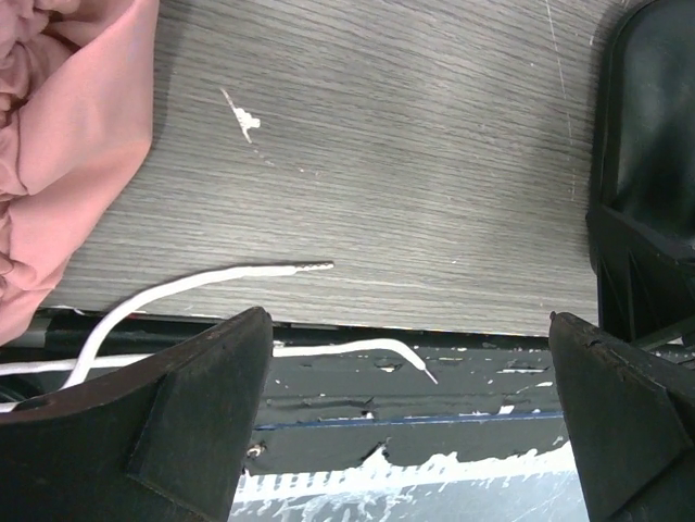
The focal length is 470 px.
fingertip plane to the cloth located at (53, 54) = 63 millimeters.
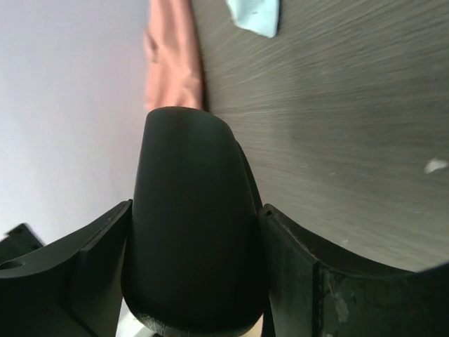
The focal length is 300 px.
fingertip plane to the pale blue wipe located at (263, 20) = 195 millimeters.
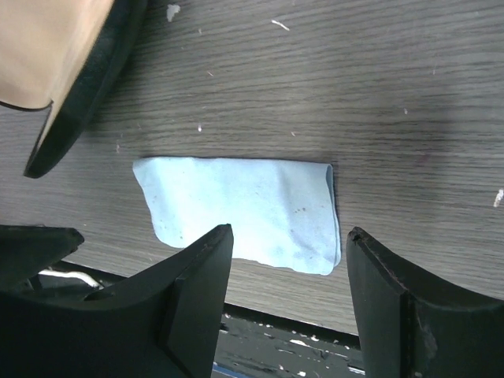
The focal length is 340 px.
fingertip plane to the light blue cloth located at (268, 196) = 42 millimeters.
